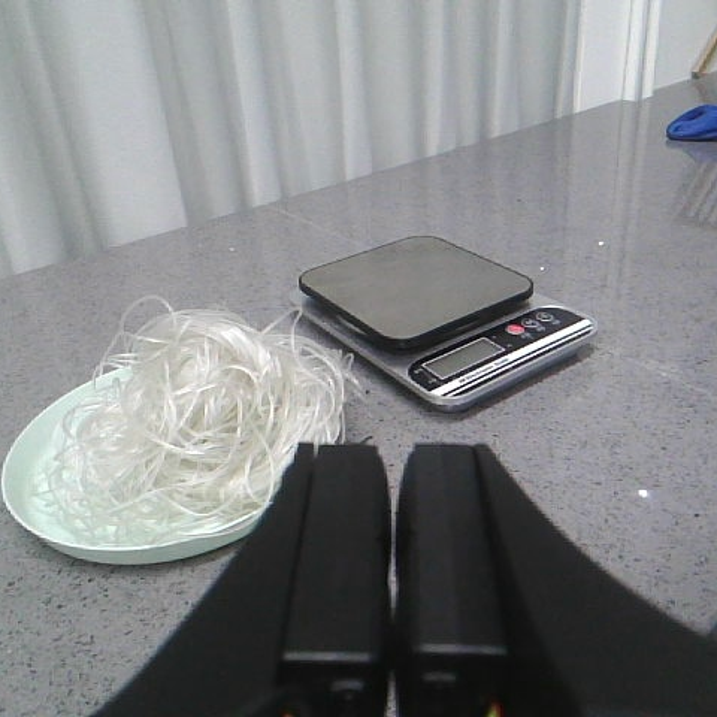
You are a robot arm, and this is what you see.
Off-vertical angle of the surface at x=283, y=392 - 62 degrees
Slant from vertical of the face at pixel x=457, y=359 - 87 degrees
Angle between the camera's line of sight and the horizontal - 30 degrees
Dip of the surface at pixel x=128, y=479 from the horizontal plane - 66 degrees
